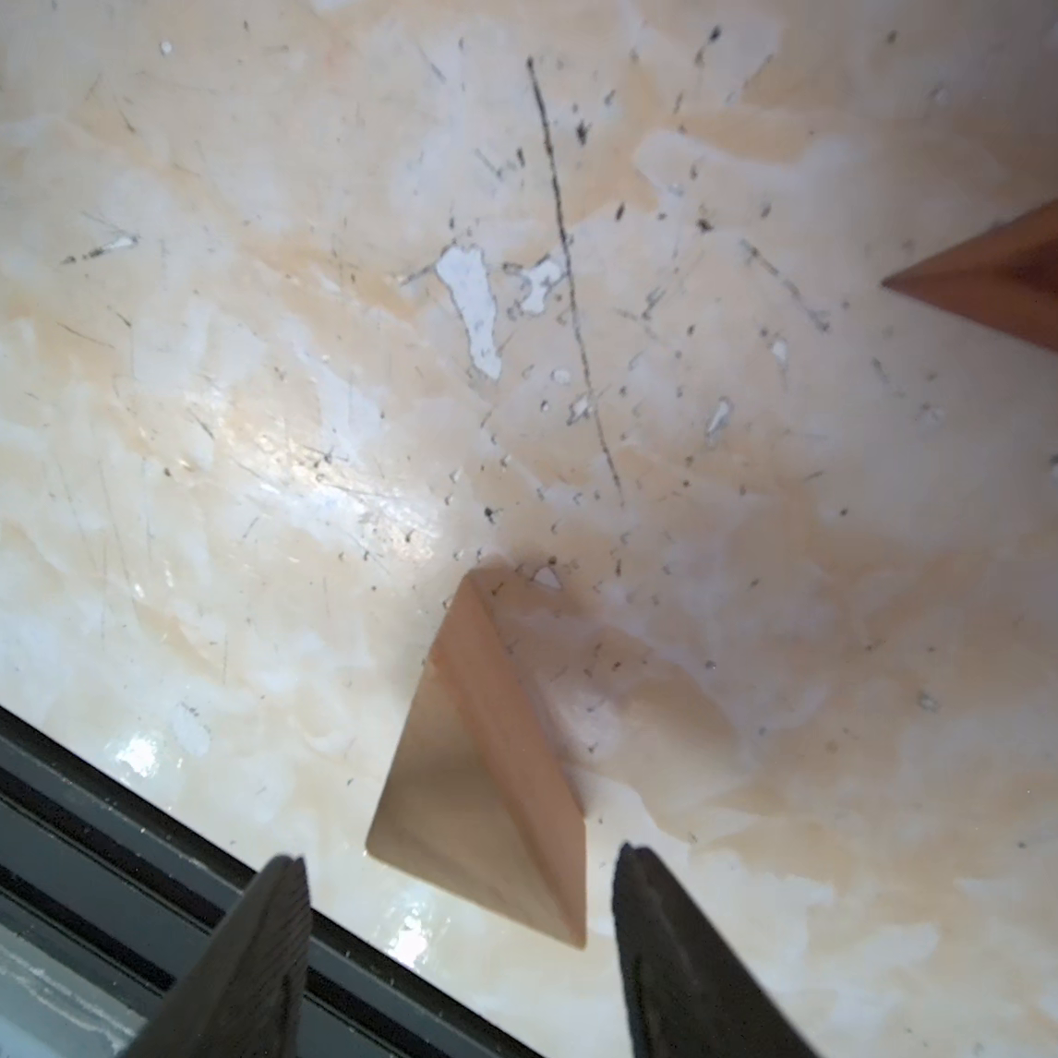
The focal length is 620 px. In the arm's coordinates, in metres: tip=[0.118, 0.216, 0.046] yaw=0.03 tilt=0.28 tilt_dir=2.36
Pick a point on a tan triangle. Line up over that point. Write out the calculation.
Tan triangle: at (476, 821)
Going straight down, the gripper lands at: (471, 850)
Error right in the picture ≈ 0.000 m
Error up in the picture ≈ 0.005 m
Picture right, in the arm's axes = (cos(yaw), sin(yaw)) = (cos(0.03), sin(0.03)) = (1.000, 0.030)
Picture up, in the arm's axes = (-sin(yaw), cos(yaw)) = (-0.030, 1.000)
Move = error right × picture right + error up × picture up = 0.000 × (1.000, 0.030) + 0.005 × (-0.030, 1.000) = (0.000, 0.005) m
New position = tip + move = (0.118, 0.216) + (0.000, 0.005) = (0.118, 0.221) m
Length of the move = √(0.000² + 0.005²) = 0.005 m
Lined up before moving (within 0.02 m)? 0.005 < 0.02, so yes
